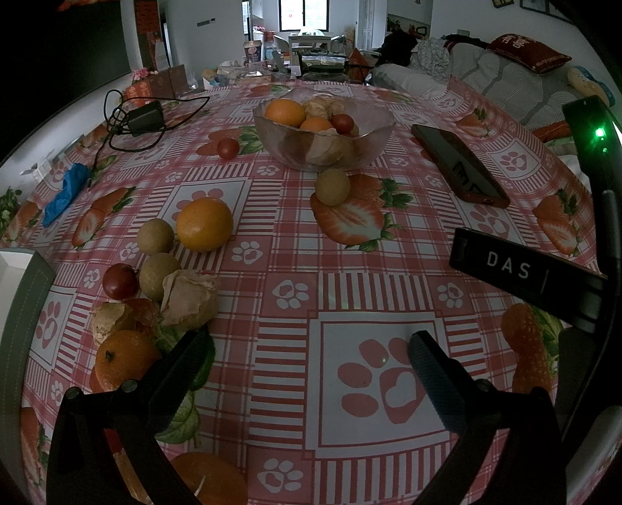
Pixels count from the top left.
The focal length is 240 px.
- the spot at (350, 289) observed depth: 12.7 centimeters.
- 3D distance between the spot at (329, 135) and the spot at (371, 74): 246.3 centimeters.
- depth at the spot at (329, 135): 15.2 centimeters.
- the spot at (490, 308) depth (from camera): 11.8 centimeters.
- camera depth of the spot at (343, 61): 66.1 centimeters.
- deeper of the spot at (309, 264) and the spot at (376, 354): The spot at (309, 264).
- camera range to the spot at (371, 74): 184.5 centimeters.
